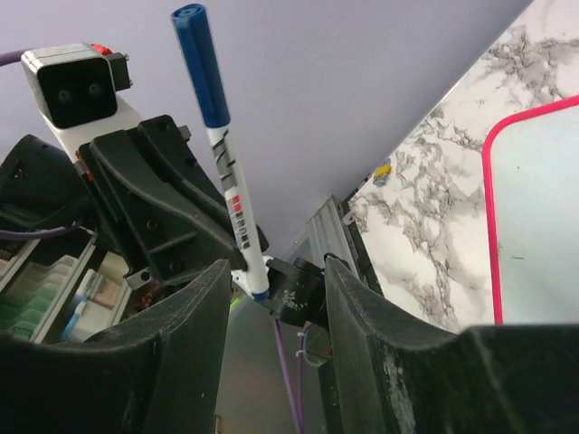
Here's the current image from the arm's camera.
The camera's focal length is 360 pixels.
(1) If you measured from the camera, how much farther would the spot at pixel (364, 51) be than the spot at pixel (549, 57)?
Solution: About 0.148 m
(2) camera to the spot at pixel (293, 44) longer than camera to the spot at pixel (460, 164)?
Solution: Yes
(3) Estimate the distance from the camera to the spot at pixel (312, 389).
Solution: About 0.538 m
